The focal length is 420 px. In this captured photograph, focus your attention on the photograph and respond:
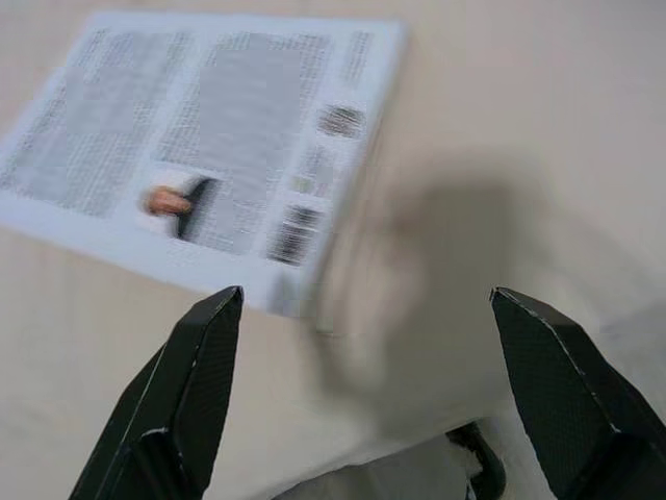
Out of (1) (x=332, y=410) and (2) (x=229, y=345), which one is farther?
(1) (x=332, y=410)

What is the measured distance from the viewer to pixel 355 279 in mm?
177

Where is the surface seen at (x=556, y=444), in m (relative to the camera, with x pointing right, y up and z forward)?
(0.042, -0.038, 0.079)

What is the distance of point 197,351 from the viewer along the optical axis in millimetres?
77

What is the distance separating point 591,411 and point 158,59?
0.845 feet

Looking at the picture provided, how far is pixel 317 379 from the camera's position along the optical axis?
173 mm

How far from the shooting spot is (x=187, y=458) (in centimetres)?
7.0

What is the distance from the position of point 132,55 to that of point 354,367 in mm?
217

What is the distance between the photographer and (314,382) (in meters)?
0.173

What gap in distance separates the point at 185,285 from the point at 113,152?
0.304 feet

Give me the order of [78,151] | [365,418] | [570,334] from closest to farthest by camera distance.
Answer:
[570,334]
[365,418]
[78,151]

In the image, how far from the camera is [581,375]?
0.072m

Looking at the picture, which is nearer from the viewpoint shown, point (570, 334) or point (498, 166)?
point (570, 334)

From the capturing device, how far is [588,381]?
7.1 centimetres

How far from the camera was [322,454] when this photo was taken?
168 mm

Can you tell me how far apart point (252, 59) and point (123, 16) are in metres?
0.105

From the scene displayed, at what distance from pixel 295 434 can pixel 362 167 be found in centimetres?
11.7

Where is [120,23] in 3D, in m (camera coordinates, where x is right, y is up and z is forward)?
(-0.130, 0.135, 0.257)

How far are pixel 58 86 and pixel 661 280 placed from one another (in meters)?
0.323

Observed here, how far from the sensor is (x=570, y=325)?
0.083m

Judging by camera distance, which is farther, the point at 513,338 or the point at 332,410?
the point at 332,410

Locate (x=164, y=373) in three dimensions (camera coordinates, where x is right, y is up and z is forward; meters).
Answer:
(-0.029, -0.022, 0.073)

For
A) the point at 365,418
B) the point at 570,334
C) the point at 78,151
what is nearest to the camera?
the point at 570,334
